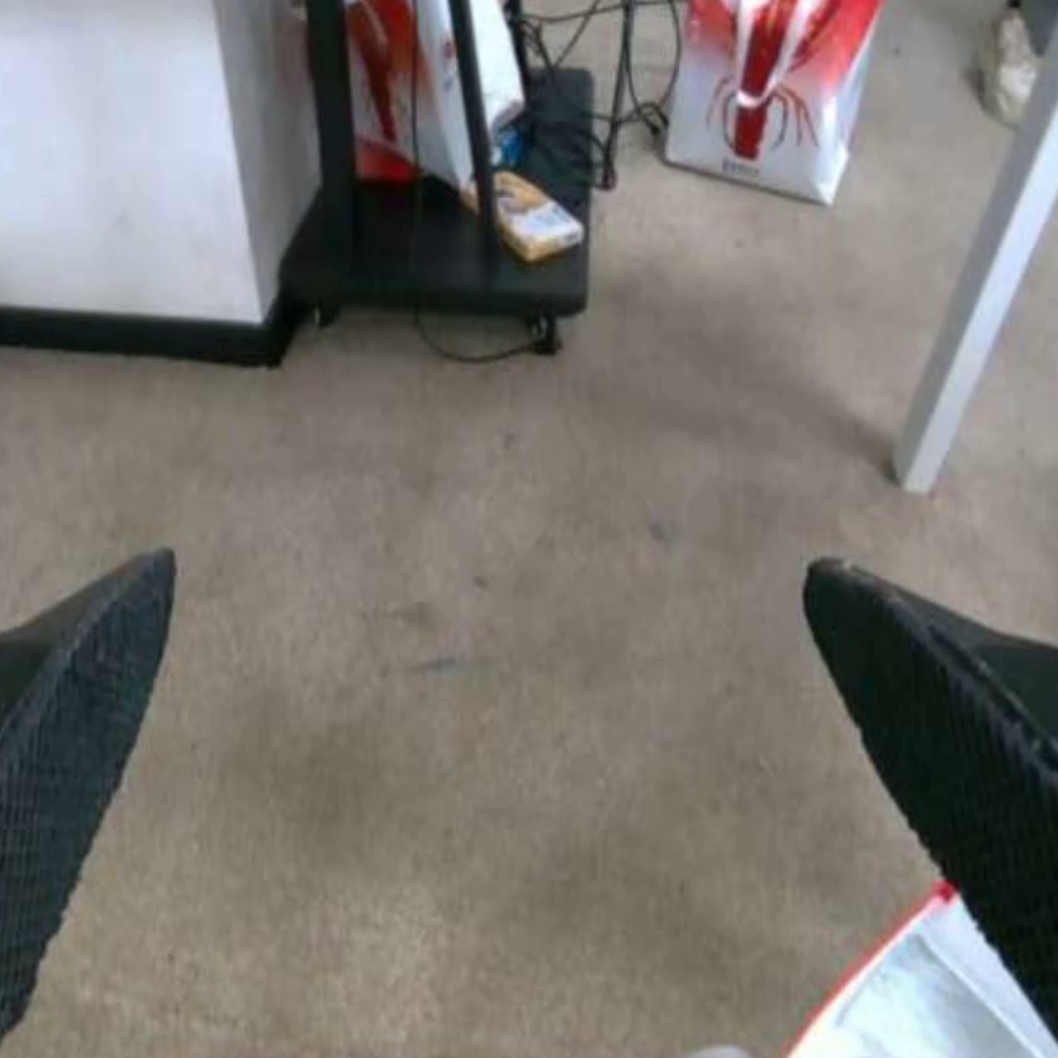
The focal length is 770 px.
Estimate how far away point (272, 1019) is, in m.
0.53
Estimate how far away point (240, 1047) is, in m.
0.52
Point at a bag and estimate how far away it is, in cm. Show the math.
Position in the image: (779, 38)
Endpoints: (685, 47), (861, 87)
Apparent size = √((861 − 685)² + (87 − 47)²) = 180 px
True size ≈ 27.3 cm
Distance = focal length × true size / apparent size = 770 × 27.3 / 180 = 116.8 cm
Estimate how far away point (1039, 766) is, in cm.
7.7
